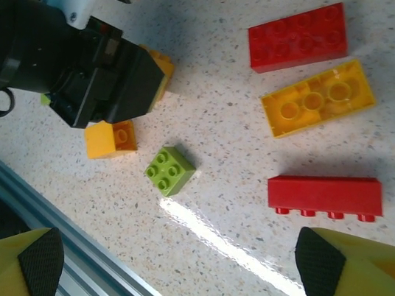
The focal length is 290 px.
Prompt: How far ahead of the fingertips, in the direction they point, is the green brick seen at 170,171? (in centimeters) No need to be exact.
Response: Roughly 14 cm.

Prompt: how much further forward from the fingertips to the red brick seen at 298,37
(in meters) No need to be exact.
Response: 0.14 m.

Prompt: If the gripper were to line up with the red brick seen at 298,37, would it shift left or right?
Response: For the red brick seen at 298,37, it's right.

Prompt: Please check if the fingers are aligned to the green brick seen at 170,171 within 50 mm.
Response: no

